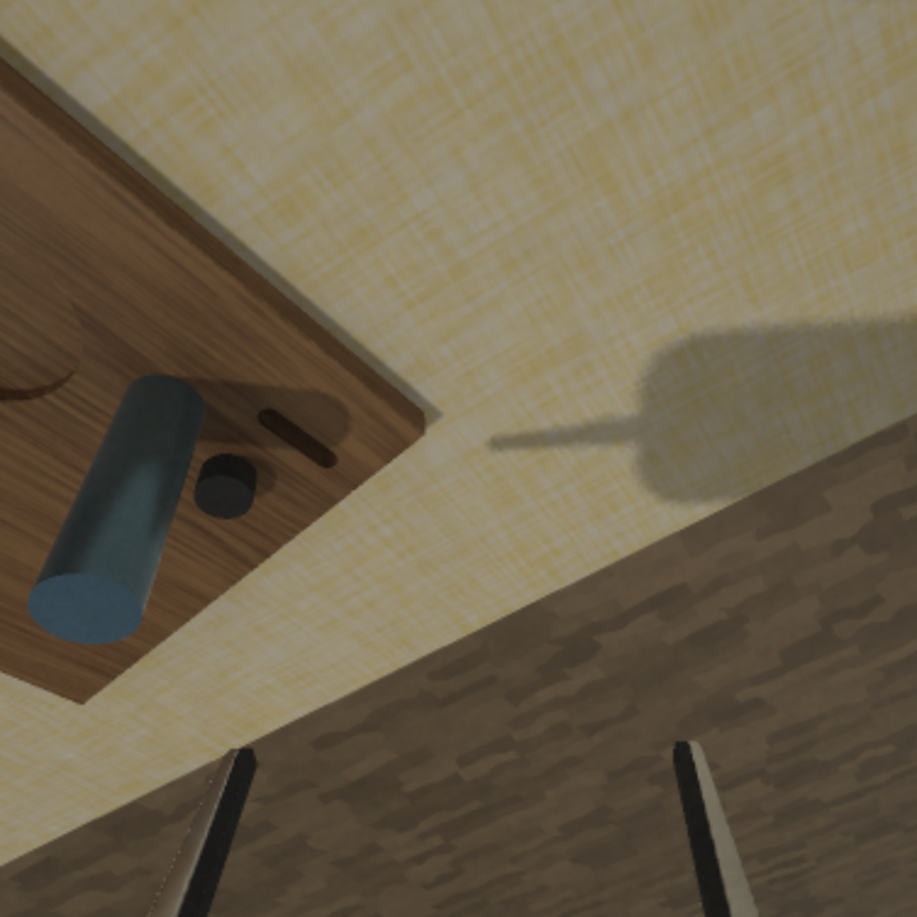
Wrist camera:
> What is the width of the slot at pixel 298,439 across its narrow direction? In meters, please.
0.006 meters.
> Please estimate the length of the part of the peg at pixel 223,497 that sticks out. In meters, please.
0.009 meters.
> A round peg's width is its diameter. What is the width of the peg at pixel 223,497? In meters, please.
0.014 meters.
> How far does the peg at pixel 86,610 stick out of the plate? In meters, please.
0.065 meters.
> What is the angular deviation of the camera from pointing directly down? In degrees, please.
38°.
